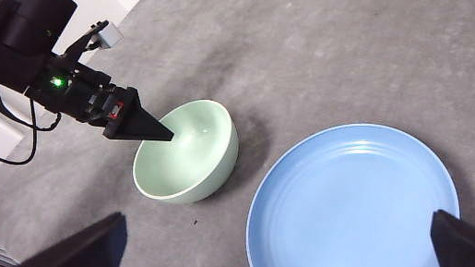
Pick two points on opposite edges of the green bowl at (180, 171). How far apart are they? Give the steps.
Actual span ≈ 13.2 cm
Edges: (153, 197), (226, 110)
Span in pixels = sqrt((226 - 153)^2 + (197 - 110)^2) = 114 px
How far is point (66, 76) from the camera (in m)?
0.45
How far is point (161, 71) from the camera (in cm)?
70.6
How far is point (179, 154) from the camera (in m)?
0.55
